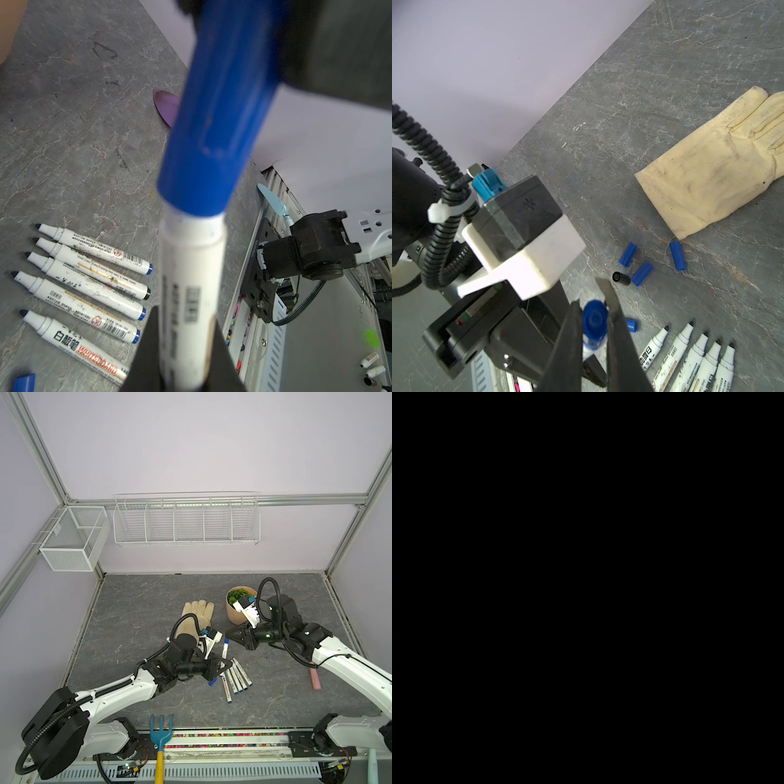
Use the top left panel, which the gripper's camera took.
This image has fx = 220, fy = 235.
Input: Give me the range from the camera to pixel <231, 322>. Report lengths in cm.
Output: Approximately 32.4cm.
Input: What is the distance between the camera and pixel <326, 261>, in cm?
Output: Depth: 33.0cm.
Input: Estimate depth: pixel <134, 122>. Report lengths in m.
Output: Around 0.338m.
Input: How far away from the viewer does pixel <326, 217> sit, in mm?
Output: Around 349mm.
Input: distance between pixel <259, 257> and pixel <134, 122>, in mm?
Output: Somewhere around 308mm.
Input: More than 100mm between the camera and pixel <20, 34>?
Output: Yes.
